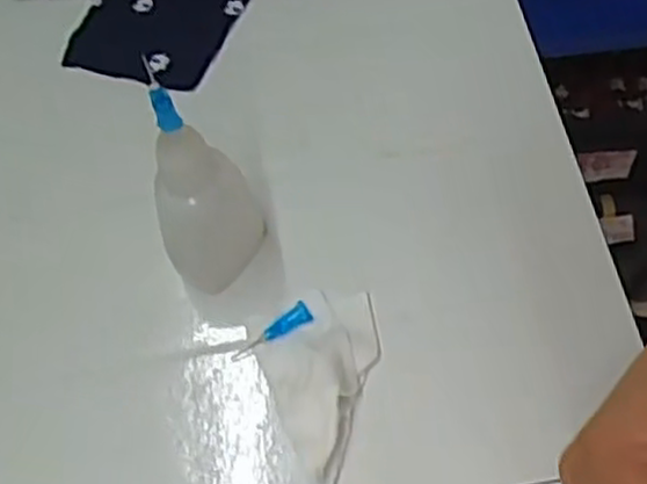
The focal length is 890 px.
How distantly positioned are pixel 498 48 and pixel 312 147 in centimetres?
8.8

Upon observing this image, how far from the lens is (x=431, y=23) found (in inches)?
14.14

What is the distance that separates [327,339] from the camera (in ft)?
0.949

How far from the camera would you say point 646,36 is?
2.826 feet

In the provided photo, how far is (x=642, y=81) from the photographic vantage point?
980 millimetres

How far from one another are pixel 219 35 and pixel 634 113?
0.719 metres

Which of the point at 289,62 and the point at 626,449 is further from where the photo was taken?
the point at 289,62

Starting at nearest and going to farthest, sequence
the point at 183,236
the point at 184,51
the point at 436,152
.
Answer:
the point at 183,236 → the point at 436,152 → the point at 184,51

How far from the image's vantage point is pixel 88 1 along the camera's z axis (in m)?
0.385

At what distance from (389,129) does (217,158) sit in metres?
0.082

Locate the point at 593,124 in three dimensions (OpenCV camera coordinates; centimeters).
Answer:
(30.0, -13.1, 97.5)

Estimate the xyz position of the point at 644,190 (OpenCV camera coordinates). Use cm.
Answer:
(33.7, -5.4, 91.7)

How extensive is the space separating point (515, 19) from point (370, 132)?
86mm

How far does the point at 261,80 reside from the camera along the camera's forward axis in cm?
35.6

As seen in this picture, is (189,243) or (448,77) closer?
(189,243)

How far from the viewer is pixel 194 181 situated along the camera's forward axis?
272 millimetres

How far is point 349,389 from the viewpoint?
11.11 inches

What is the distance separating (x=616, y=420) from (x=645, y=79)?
881mm

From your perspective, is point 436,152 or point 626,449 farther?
point 436,152

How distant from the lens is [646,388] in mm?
181

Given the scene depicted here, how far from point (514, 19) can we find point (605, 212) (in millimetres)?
631

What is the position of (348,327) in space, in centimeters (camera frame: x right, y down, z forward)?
(0.8, 2.9, 29.5)

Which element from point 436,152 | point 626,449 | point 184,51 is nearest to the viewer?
point 626,449
